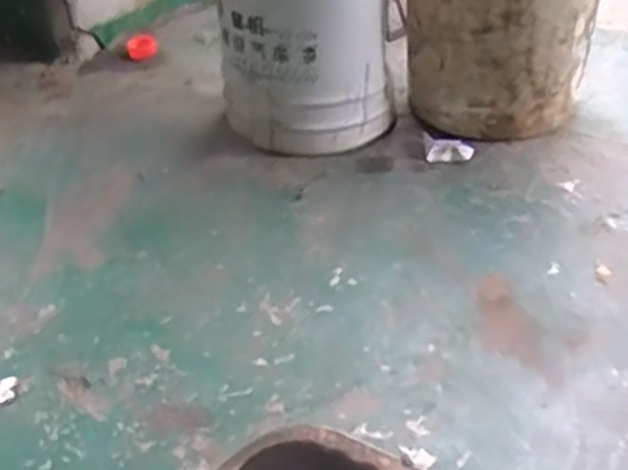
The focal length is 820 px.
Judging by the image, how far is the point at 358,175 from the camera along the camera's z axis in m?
1.09

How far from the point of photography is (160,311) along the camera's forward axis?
2.892 feet

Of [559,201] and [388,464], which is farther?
[559,201]

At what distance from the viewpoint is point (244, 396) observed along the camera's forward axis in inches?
31.06

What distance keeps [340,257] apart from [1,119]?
24.60 inches

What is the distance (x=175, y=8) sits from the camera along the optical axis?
57.29 inches

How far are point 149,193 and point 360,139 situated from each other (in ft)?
0.98

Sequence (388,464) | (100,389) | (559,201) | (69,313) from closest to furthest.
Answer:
(388,464)
(100,389)
(69,313)
(559,201)

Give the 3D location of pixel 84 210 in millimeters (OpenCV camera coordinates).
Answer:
(-300, -32, 1051)

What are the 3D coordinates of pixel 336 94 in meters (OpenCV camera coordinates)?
(0.029, -0.184, 1.078)

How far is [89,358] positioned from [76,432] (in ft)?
0.32

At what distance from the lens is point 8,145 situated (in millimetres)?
1176

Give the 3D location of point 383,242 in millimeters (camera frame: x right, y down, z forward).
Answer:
(81, 10, 966)

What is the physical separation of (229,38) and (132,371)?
472mm

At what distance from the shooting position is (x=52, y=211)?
1.05 meters

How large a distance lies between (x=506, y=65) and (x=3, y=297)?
69.3 cm

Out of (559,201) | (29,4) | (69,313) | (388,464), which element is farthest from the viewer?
(29,4)

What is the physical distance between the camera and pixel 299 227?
0.99 metres

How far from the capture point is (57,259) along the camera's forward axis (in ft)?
3.17

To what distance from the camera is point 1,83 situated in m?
1.35

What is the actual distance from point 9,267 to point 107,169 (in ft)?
0.71

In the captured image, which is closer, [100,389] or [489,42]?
[100,389]
